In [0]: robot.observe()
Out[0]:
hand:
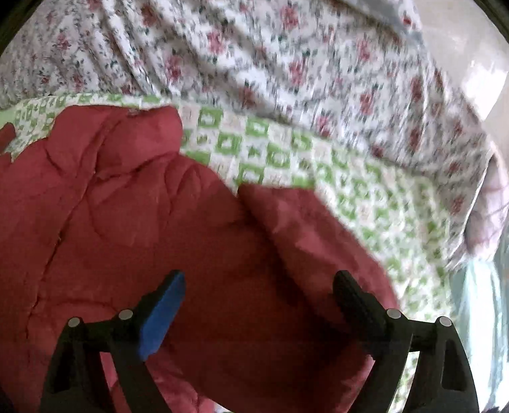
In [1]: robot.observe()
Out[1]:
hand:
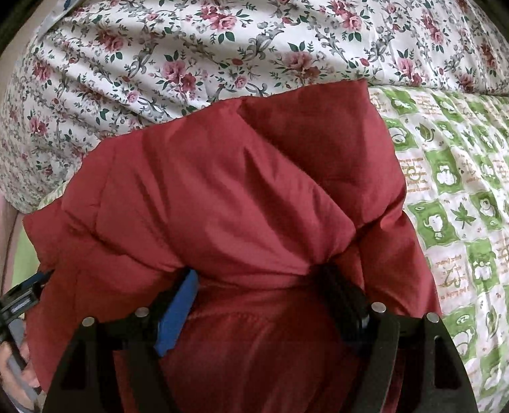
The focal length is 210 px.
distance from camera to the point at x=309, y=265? Roughly 4.0 in.
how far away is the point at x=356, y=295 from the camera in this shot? Maybe 2.9 in.
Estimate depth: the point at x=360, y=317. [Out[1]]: Looks like 2.4 in.
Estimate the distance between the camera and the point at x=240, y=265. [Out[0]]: 6.8 in from the camera.
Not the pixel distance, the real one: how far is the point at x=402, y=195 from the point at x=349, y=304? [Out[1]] 2.7 in or so.
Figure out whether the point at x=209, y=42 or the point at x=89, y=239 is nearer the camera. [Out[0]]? The point at x=89, y=239 is closer to the camera.
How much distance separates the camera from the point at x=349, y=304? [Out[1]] It's about 2.8 in away.
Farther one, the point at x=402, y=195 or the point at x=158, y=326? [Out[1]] The more distant is the point at x=402, y=195.
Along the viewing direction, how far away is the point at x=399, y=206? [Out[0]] Close to 13.0 in.
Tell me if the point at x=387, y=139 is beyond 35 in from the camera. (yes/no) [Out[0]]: no
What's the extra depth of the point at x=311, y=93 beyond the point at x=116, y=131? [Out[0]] Something like 3.6 in.
